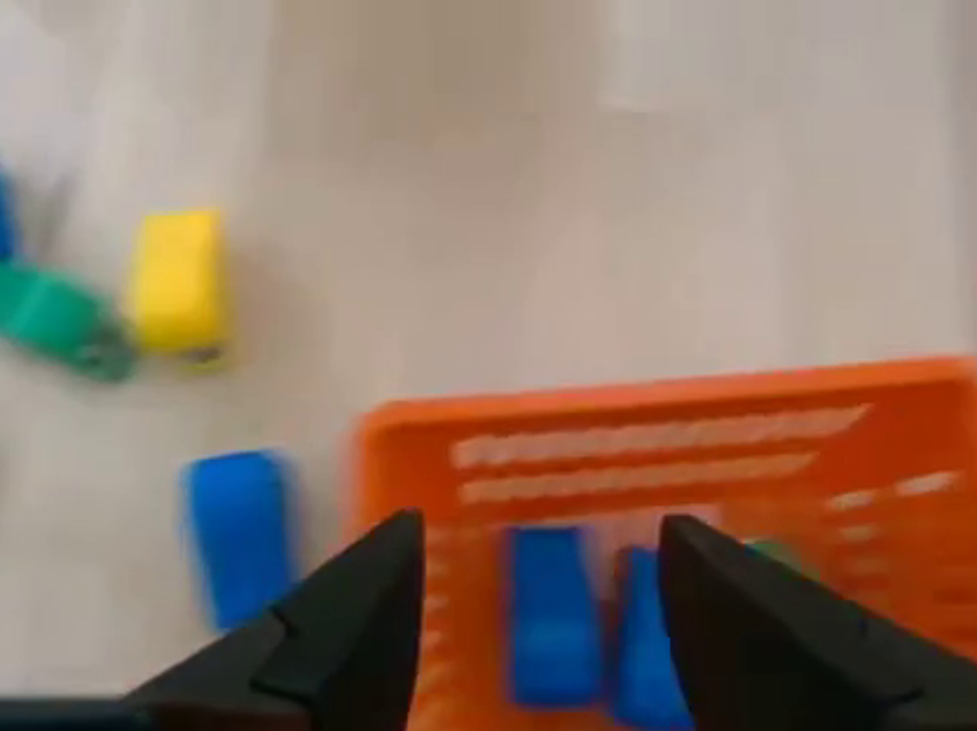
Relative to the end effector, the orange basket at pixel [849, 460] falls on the right.
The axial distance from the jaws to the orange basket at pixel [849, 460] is 4.9 centimetres.
